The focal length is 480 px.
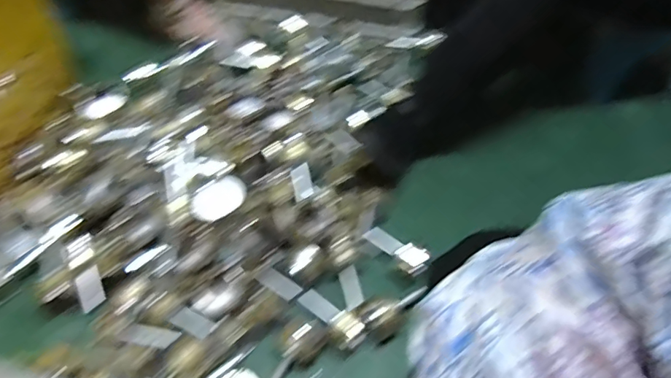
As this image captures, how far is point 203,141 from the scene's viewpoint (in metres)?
0.806

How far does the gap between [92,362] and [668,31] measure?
121.3 centimetres

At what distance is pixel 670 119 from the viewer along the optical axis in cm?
108.5

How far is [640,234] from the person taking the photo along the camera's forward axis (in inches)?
9.21

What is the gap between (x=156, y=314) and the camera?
27.44 inches

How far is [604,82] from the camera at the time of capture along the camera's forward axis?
1173mm

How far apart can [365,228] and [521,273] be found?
0.554m

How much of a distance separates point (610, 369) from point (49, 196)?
0.824 m

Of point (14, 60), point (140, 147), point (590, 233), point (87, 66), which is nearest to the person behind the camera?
point (590, 233)

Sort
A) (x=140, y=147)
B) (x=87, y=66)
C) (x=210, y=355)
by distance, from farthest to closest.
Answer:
(x=87, y=66) → (x=140, y=147) → (x=210, y=355)

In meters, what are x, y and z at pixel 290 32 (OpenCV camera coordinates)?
(-0.105, -0.365, 1.126)

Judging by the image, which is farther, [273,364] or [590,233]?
[273,364]

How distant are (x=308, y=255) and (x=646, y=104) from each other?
872 mm

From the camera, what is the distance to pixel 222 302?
69.4 centimetres

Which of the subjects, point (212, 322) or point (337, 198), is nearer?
point (212, 322)

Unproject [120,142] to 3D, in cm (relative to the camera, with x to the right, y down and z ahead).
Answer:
(-35.7, -7.7, 80.2)

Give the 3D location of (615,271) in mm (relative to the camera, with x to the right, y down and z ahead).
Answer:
(134, 39, 230)

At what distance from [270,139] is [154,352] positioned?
15.80 inches

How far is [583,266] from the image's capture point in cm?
24.6

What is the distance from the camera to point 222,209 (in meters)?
0.716

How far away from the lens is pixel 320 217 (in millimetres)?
753

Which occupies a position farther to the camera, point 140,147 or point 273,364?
point 140,147

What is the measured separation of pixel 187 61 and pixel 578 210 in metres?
0.913
